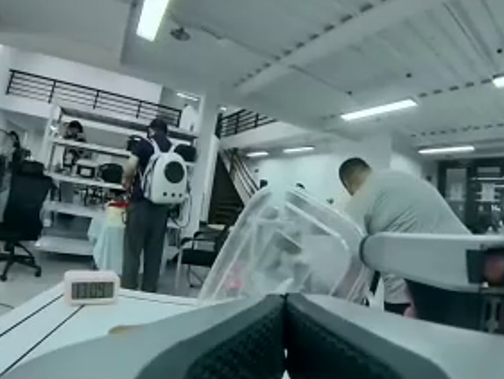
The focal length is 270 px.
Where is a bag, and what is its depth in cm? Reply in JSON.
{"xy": [165, 175], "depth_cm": 209.8}
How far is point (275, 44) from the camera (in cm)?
304.5
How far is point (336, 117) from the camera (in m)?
4.801
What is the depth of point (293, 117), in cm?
475.8
